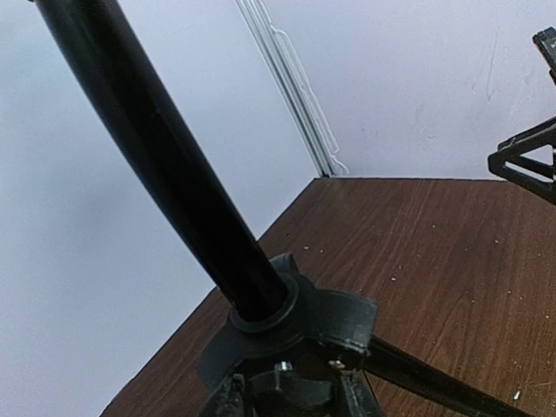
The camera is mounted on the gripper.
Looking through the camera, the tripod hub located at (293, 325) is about 10.0 centimeters away.
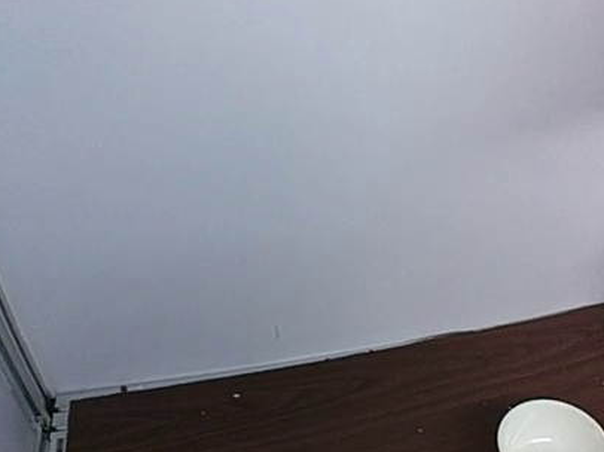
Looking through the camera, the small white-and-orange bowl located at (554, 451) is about 41.6 centimeters away.
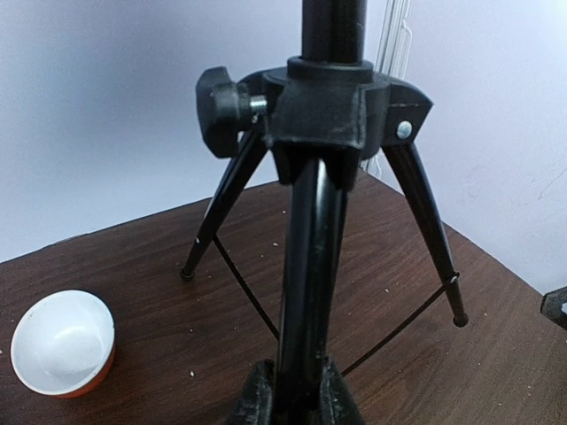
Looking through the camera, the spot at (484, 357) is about 29.7 centimeters away.
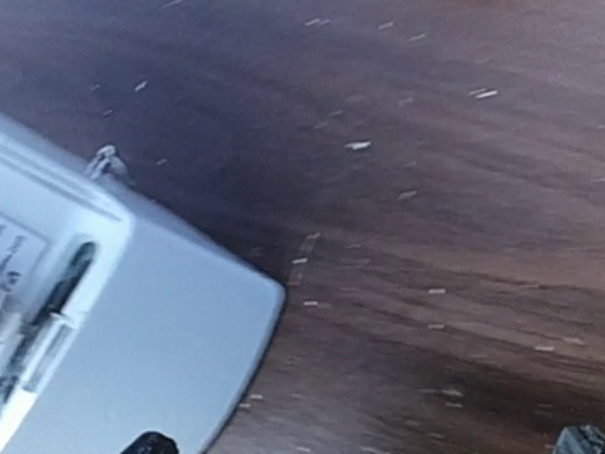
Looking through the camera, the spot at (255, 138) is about 20.9 centimeters away.
